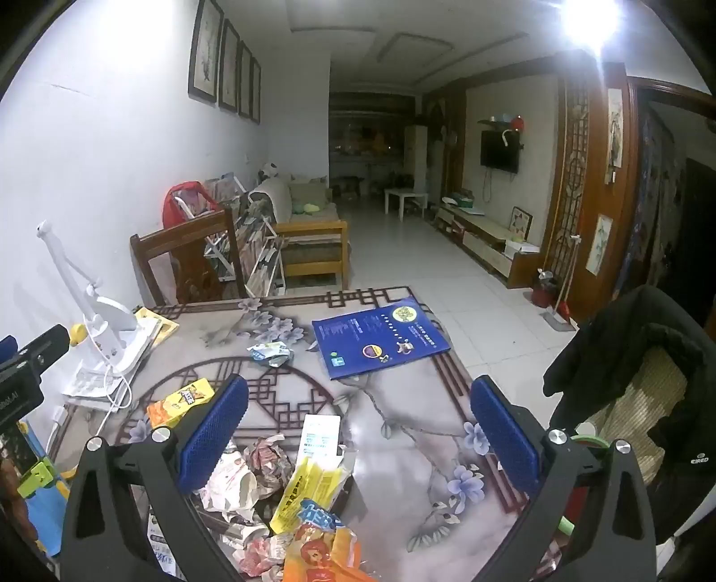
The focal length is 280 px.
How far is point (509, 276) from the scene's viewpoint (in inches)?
91.18

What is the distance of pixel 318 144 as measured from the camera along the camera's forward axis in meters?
3.136

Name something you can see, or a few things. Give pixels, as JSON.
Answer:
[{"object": "orange cartoon-printed packet", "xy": [320, 555]}]

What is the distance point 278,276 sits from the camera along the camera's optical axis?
6.127ft

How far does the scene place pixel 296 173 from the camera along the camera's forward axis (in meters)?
3.265

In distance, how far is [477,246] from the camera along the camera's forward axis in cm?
282.1

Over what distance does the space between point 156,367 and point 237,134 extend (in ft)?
6.767

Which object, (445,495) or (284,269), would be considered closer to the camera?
(445,495)

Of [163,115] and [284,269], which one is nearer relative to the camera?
[163,115]

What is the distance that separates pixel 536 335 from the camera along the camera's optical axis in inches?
68.49

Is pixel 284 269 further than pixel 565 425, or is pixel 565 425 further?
pixel 284 269

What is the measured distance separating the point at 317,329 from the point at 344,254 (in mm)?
1536

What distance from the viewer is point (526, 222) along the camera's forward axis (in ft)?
7.890

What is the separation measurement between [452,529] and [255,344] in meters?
0.468

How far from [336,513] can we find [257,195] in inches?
79.89

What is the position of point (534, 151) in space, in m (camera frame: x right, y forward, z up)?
(1.757, 2.032, 1.512)

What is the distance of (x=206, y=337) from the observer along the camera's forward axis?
1.875 feet

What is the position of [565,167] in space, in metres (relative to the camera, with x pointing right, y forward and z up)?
(1.792, 1.658, 1.167)
